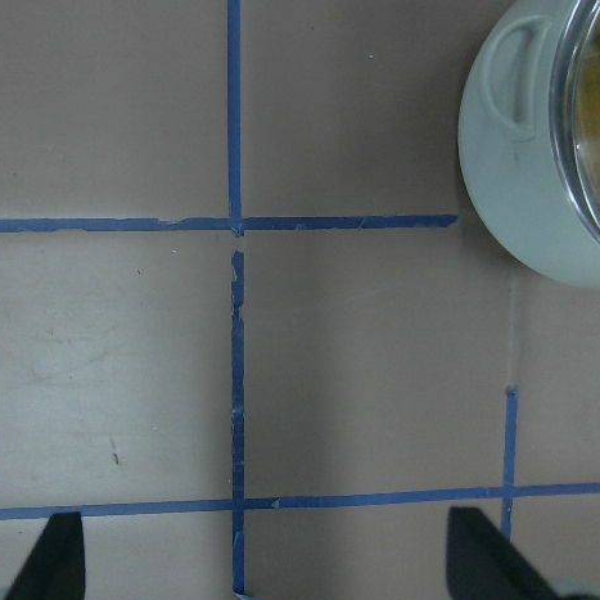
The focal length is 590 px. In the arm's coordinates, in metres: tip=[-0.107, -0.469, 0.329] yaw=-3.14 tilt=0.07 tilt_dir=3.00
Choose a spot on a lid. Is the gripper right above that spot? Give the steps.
Lid: pixel (589, 108)
Spot straight below the gripper: (202, 334)
Gap right in the image ~ 0.284 m
Gap up in the image ~ 0.172 m
Image right, in the arm's axes = (cos(yaw), sin(yaw)) = (cos(-3.14), sin(-3.14)) = (-1.000, -0.002)
Image up, in the arm's axes = (-sin(yaw), cos(yaw)) = (0.002, -1.000)
Move = gap right * image right + gap up * image up = 0.284 * (-1.000, -0.002) + 0.172 * (0.002, -1.000) = (-0.284, -0.173) m
Target = tip + move = (-0.107, -0.469) + (-0.284, -0.173) = (-0.391, -0.642) m
Distance to move = sqrt((-0.284)**2 + (-0.173)**2) = 0.333 m
Lined up (within 0.02 m)? 0.333 >= 0.02, so no
